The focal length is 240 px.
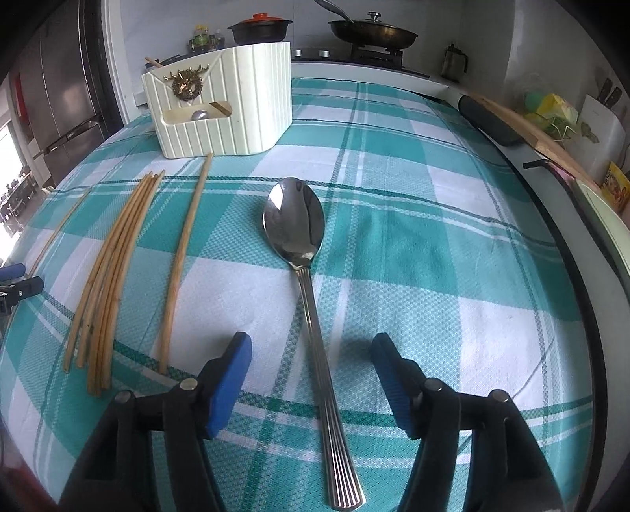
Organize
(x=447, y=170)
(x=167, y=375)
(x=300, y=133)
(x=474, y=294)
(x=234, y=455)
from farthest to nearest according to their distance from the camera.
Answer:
(x=300, y=133)
(x=447, y=170)
(x=474, y=294)
(x=167, y=375)
(x=234, y=455)

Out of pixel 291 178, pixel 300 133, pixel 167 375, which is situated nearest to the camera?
pixel 167 375

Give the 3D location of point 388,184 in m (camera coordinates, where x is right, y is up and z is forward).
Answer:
(0.073, 0.081, 0.206)

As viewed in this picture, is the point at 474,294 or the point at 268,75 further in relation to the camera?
the point at 268,75

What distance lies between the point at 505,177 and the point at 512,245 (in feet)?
0.55

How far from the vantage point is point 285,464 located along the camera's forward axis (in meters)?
0.09

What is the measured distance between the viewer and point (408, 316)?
130mm

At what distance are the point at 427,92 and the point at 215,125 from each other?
603 mm

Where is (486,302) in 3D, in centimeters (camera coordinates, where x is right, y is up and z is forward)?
(12.1, -2.1, 13.3)

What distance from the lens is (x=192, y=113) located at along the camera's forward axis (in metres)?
0.20

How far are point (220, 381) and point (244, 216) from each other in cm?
13.4

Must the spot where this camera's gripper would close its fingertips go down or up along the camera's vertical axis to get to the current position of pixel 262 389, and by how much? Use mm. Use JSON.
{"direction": "down", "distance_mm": 21}

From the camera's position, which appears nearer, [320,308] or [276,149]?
[320,308]

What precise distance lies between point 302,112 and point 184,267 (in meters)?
0.32

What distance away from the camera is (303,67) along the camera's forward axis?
48.5cm

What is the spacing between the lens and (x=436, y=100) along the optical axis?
1.575 ft

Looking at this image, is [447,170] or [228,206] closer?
[228,206]

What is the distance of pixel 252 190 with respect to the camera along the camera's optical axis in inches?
7.82

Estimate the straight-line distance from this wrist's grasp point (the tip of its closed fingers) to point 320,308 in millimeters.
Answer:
17

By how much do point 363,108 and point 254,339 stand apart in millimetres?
419

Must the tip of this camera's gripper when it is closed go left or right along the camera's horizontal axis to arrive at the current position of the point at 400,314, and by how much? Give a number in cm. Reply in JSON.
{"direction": "right", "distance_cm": 5.0}

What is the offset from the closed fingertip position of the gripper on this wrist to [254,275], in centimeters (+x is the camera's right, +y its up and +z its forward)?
(-3.6, 3.4, 1.8)

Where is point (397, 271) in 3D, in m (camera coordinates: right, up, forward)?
(0.056, 0.001, 0.148)

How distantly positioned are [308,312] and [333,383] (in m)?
0.04

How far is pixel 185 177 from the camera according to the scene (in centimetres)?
21.8

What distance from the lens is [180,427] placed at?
52 millimetres

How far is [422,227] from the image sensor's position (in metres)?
0.17
